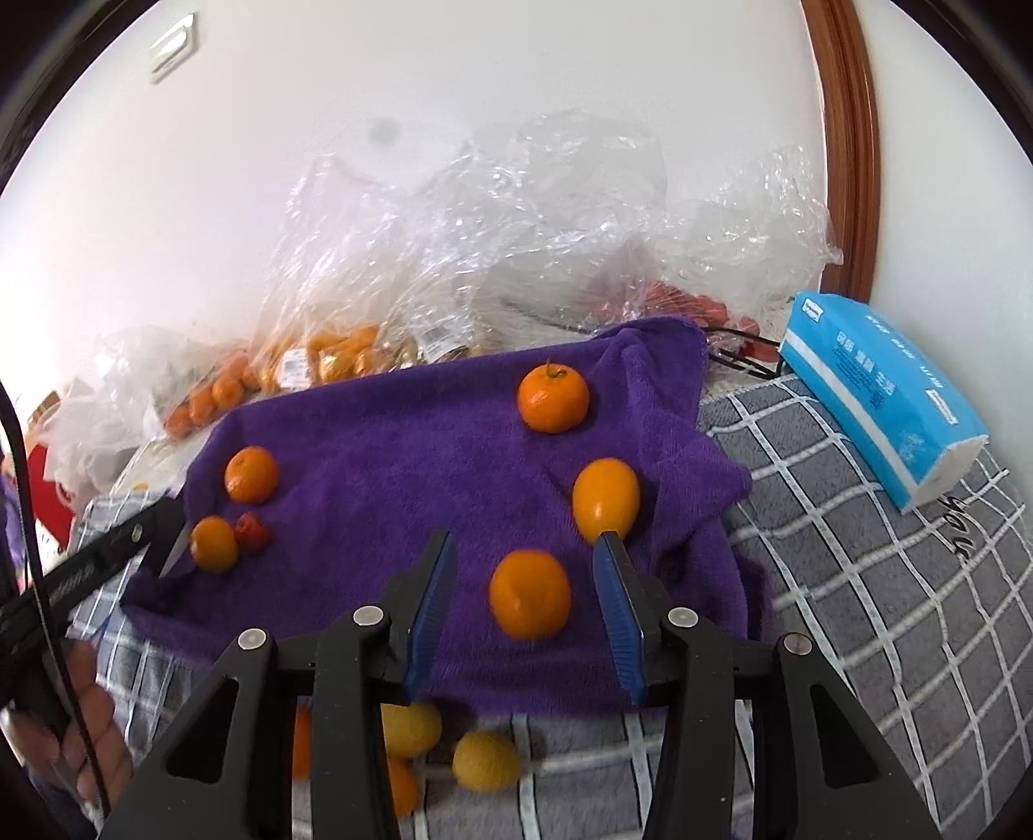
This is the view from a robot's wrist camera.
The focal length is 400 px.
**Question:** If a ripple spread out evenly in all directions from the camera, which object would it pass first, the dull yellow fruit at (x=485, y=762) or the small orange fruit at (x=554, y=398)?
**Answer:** The dull yellow fruit.

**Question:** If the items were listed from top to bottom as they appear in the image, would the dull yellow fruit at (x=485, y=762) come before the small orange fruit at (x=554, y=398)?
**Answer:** No.

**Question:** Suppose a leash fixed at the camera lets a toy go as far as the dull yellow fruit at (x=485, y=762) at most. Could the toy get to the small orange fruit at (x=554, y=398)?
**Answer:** No.

